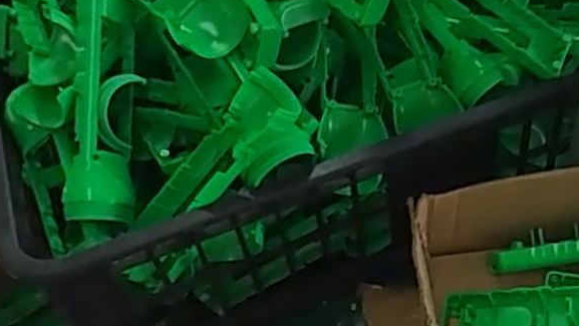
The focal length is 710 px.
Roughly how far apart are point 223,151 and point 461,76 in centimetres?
18.6

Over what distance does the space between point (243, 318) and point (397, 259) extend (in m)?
0.13

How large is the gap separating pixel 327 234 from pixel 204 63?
152 millimetres

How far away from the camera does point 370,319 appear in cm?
55.2

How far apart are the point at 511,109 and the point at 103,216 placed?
0.945 ft

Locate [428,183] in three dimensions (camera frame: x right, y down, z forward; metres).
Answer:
(0.105, 0.015, 0.527)

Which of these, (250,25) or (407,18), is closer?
(250,25)

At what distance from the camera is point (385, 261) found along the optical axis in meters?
0.56

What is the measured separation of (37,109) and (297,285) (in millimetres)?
226

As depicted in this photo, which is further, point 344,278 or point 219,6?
point 344,278

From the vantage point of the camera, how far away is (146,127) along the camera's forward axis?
0.56 m

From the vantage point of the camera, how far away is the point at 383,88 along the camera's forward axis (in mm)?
531

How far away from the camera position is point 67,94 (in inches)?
20.07

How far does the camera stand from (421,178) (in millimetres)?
524

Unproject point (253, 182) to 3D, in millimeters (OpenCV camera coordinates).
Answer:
(-22, 13, 469)

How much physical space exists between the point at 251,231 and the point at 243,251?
2.1 cm

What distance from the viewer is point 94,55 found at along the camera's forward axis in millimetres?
522

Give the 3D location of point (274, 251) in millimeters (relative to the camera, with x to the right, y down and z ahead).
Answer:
(-11, 66, 535)

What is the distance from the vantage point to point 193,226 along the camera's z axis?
18.33 inches

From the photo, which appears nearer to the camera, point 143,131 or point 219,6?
point 219,6

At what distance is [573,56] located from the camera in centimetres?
54.4
